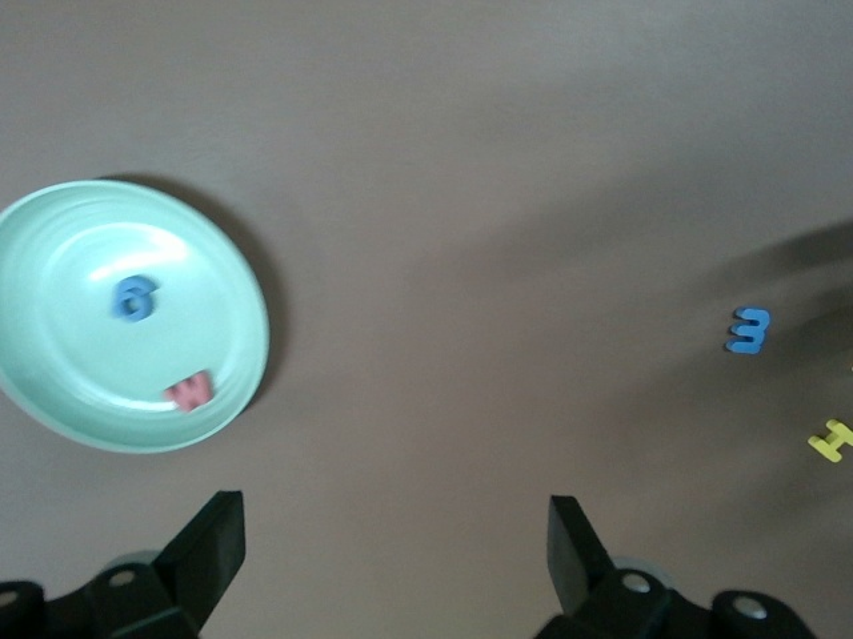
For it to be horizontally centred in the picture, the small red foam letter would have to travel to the right.
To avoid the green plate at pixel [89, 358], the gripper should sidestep right.
